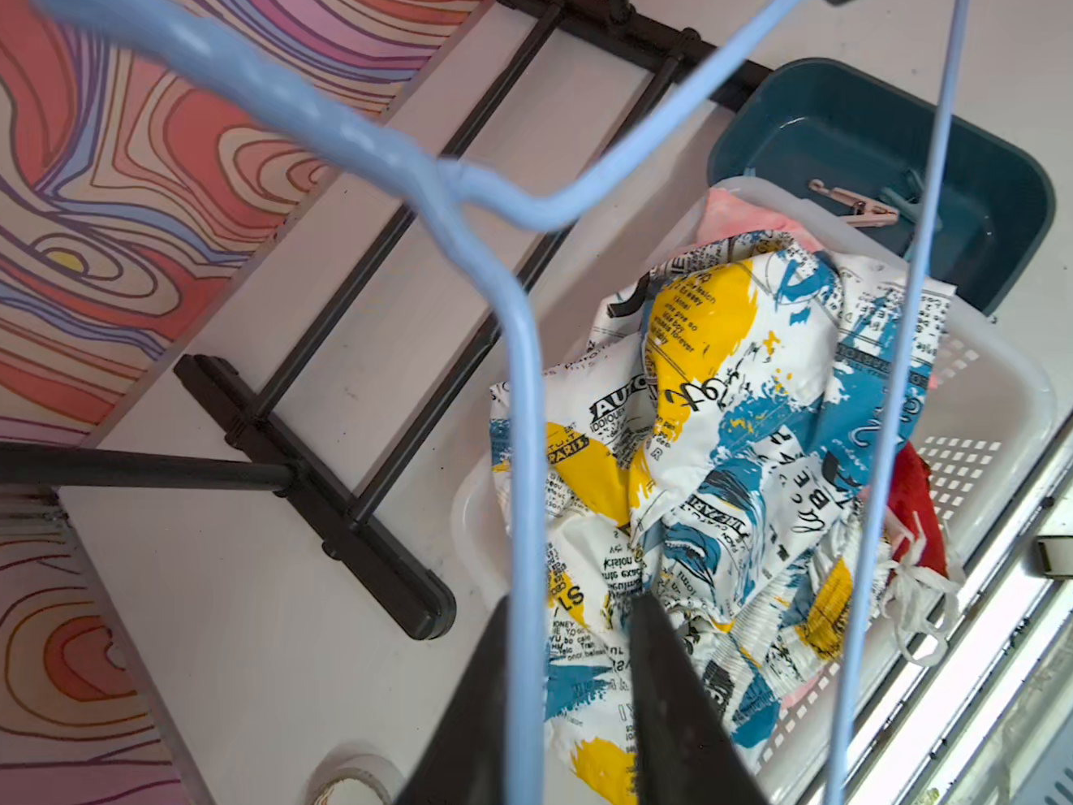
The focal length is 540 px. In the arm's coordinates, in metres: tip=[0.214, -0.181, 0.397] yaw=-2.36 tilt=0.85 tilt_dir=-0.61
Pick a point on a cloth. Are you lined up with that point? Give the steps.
Cloth: pixel (712, 412)
Going straight down, the gripper lands at: (665, 564)
Offset right in the image ~ 0.034 m
Offset up in the image ~ 0.077 m
Image right, in the arm's axes = (cos(yaw), sin(yaw)) = (cos(-2.36), sin(-2.36)) = (-0.710, -0.704)
Image up, in the arm's axes = (-sin(yaw), cos(yaw)) = (0.704, -0.710)
Move = offset right * image right + offset up * image up = 0.034 * (-0.710, -0.704) + 0.077 * (0.704, -0.710) = (0.030, -0.079) m
Goal = tip + move = (0.214, -0.181) + (0.030, -0.079) = (0.244, -0.260) m
Length of the move = sqrt(0.030**2 + (-0.079)**2) = 0.085 m
Lined up (within 0.02 m)? 0.085 >= 0.02, so no
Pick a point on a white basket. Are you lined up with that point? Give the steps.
White basket: pixel (982, 432)
Going straight down, the gripper lands at: (665, 564)
Offset right in the image ~ 0.209 m
Offset up in the image ~ 0.074 m
Image right, in the arm's axes = (cos(yaw), sin(yaw)) = (cos(-2.36), sin(-2.36)) = (-0.710, -0.704)
Image up, in the arm's axes = (-sin(yaw), cos(yaw)) = (0.704, -0.710)
Move = offset right * image right + offset up * image up = 0.209 * (-0.710, -0.704) + 0.074 * (0.704, -0.710) = (-0.096, -0.200) m
Goal = tip + move = (0.214, -0.181) + (-0.096, -0.200) = (0.118, -0.381) m
Length of the move = sqrt((-0.096)**2 + (-0.200)**2) = 0.222 m
Lined up (within 0.02 m)? 0.222 >= 0.02, so no
